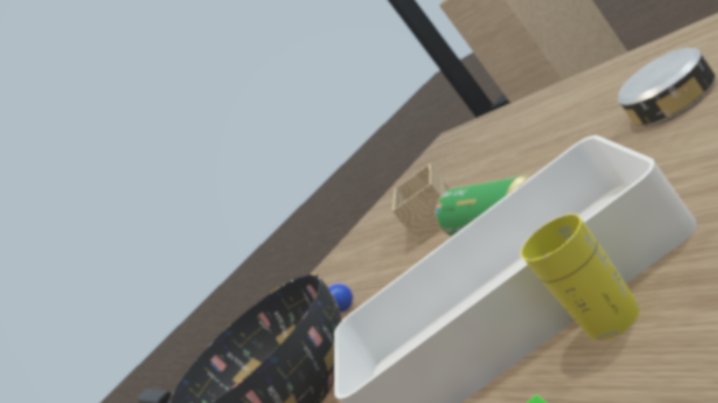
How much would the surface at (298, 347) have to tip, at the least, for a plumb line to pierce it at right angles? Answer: roughly 84°
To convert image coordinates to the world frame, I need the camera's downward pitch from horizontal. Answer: roughly 12°
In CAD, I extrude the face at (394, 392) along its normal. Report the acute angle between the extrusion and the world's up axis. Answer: roughly 90°
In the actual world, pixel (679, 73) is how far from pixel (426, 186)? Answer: roughly 34.7 centimetres
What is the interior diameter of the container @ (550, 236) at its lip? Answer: roughly 4.3 centimetres
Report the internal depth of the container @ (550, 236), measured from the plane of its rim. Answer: roughly 6.9 centimetres
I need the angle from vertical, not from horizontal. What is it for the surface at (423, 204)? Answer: roughly 0°
